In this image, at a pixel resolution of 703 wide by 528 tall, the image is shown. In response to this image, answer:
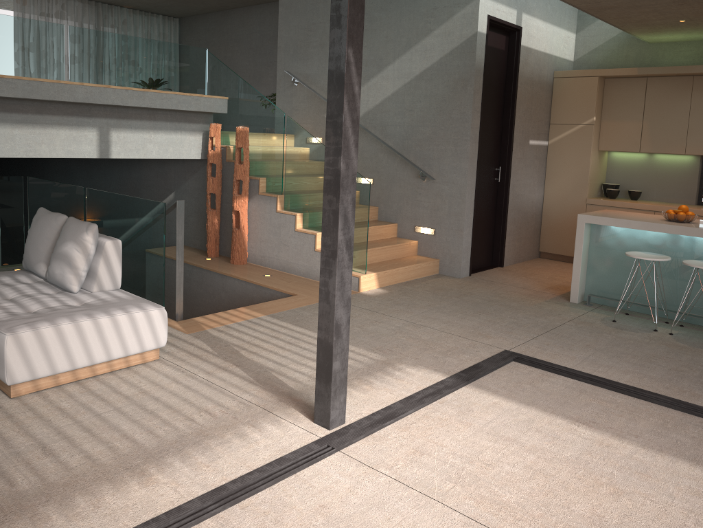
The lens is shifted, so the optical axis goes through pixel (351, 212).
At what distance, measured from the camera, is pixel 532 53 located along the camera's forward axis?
7.68 metres

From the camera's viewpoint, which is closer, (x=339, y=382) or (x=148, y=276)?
(x=339, y=382)

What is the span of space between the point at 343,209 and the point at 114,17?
1278 centimetres

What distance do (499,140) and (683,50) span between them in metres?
2.63

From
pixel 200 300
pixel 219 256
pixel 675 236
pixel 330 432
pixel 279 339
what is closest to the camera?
pixel 330 432

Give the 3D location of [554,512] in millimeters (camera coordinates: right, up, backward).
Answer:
(878, -1294, -2625)

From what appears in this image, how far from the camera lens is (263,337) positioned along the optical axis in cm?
466

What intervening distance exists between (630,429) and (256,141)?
5.09 metres

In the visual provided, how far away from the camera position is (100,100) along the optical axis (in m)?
6.23

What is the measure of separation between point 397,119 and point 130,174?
4.26 meters

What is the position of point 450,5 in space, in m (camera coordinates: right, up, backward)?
(1.12, 2.35, -6.86)

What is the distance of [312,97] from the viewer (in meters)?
8.43

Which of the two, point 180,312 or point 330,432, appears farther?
point 180,312

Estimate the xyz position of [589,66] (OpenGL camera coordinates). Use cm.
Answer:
(333, 205, -849)

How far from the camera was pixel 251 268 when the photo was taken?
23.0 ft

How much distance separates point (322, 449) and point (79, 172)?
862cm

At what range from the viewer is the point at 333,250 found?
3120mm

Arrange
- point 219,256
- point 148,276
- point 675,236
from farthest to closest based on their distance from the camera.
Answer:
point 219,256 > point 675,236 > point 148,276

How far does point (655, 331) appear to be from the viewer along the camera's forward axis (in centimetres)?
527

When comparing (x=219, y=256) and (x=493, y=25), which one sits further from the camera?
(x=219, y=256)

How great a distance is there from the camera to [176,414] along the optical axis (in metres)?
3.33

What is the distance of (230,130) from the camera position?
7.55 meters

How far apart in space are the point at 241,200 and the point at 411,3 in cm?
308
